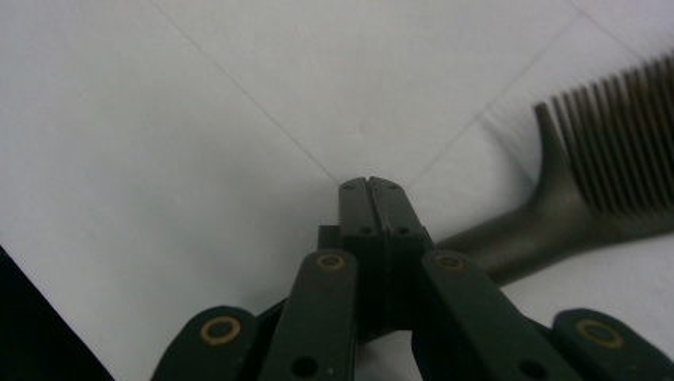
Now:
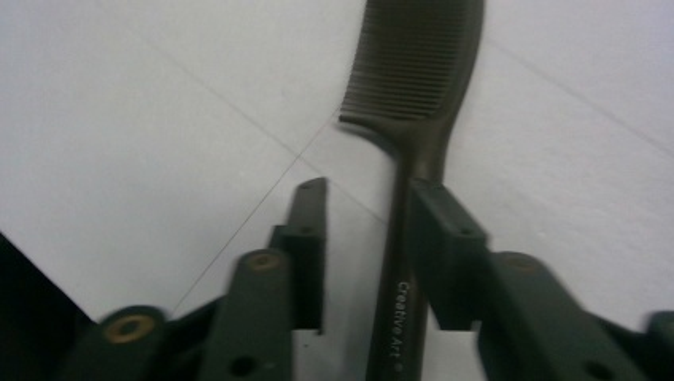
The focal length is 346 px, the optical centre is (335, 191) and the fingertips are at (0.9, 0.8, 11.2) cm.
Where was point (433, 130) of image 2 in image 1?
[570, 218]
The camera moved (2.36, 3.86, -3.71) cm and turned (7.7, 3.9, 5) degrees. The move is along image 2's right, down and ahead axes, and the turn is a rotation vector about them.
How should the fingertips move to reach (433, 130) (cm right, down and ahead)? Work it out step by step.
In image 1: (570, 218)
Lens distortion: small
With the camera's turn undone = (570, 218) rotated by (-7.7, -3.9, -5) degrees = (544, 244)
Disparity in y = 244 - 130 = 114 px
Pixels from centre = 244 - 191 = 53 px
Depth = (focal length · move down - pixels from centre · move ahead) / disparity = (346 · 3.86 - 53 · (-3.71)) / 114 = (1335.56 - (-196.63)) / 114 = 1532.19 / 114 = 13.4 cm
Right of the camera = (x - centre x) · depth / focal length = (433 - 335) · 13.4 / 346 = 3.8 cm
Down from the camera = (y - centre y) · depth / focal length = (130 - 191) · 13.4 / 346 = -2.4 cm
Offset = (right, down, depth) - fingertips = (3.8, -2.4, 13.4) - (0.9, 0.8, 11.2) = (2.9, -3.2, 2.2) cm
Between the fingers? no
